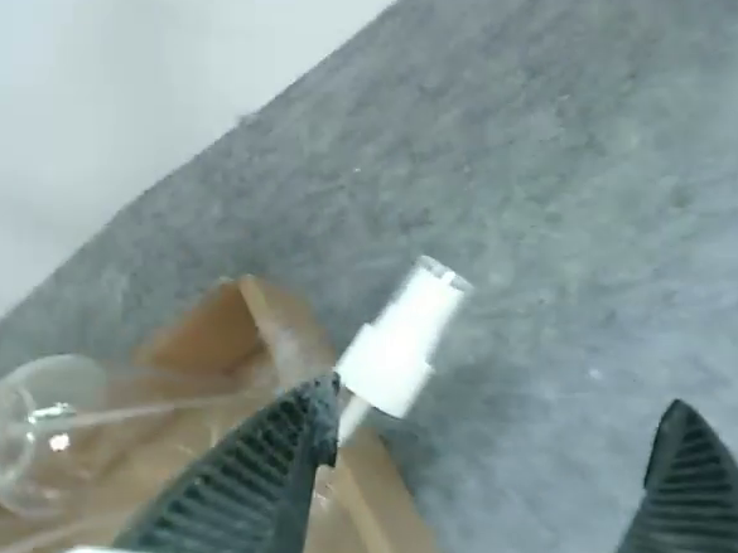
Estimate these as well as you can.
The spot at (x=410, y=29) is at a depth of 24.1 centimetres.
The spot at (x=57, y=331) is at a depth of 29.1 centimetres.
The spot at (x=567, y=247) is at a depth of 18.5 centimetres.
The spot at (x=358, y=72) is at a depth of 24.7 centimetres.
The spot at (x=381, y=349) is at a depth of 14.8 centimetres.
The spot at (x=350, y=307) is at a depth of 21.7 centimetres.
